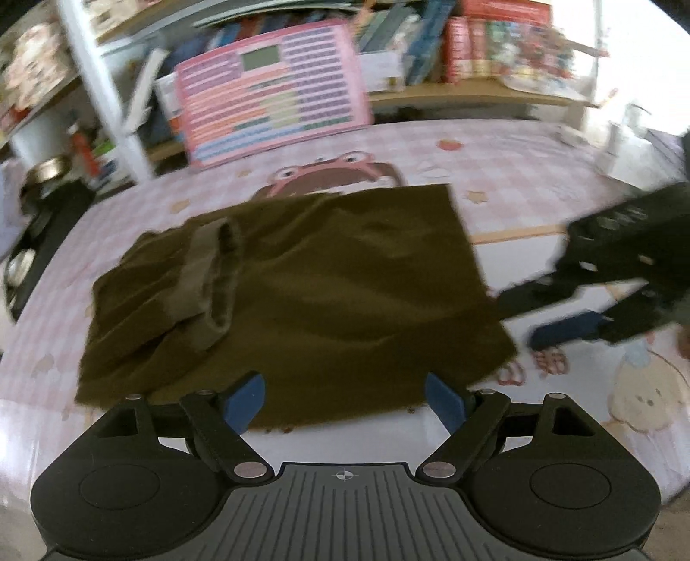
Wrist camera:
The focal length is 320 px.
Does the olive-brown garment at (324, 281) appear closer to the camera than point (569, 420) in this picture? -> no
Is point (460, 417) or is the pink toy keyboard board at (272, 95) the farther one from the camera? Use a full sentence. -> Of point (460, 417) and the pink toy keyboard board at (272, 95), the one sitting further away is the pink toy keyboard board at (272, 95).
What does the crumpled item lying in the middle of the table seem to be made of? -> Soft woven fabric
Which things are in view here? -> An olive-brown cloth item, a pink panel with colored rows, a cartoon-patterned table covering, shelves with books, and black robotic gripper parts are in view.
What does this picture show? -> A gripper's black jaws are in front of a partly folded olive-brown cloth item on a table with a pink cartoon covering, with another dark robotic gripper at the right and shelves of books behind.
